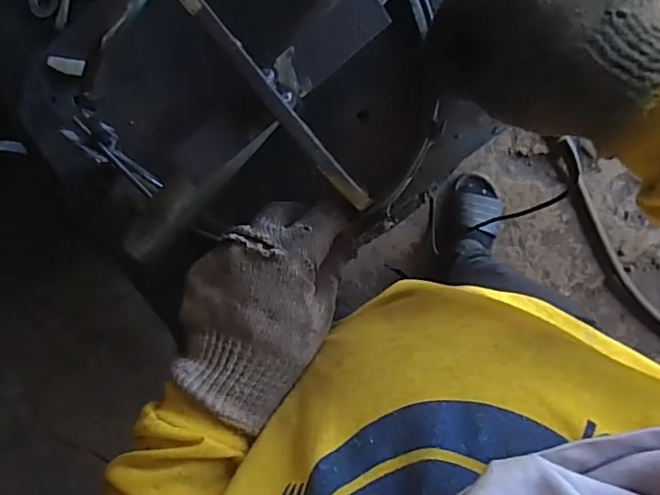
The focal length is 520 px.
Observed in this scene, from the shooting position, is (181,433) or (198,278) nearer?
(181,433)

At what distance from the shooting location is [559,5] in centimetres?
26.6

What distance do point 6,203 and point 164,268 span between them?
1.124 m

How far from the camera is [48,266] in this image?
1322mm

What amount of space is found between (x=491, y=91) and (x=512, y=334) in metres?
0.138

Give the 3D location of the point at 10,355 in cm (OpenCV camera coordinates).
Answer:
(-89.1, 30.3, 134.3)

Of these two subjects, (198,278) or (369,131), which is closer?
(198,278)

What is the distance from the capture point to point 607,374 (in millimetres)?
258

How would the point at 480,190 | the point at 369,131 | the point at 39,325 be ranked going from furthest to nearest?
the point at 39,325, the point at 480,190, the point at 369,131

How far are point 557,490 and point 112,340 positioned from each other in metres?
1.442

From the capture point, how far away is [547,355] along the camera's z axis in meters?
0.266

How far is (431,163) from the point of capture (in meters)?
0.382

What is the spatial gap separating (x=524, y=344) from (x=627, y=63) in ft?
0.464

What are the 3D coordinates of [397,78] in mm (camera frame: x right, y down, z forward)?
(45, -117, 367)

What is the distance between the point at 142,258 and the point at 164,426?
0.396 ft

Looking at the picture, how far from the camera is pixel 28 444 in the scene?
140.3 cm

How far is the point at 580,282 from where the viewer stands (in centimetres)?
120.7

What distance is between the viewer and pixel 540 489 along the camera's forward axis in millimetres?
172

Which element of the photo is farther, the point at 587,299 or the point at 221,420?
the point at 587,299

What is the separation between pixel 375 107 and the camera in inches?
14.78

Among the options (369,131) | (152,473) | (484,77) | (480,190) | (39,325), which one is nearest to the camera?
(152,473)

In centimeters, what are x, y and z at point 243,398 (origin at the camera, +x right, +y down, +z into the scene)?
(-5.0, 8.5, 28.5)

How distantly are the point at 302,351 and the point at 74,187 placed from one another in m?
0.245
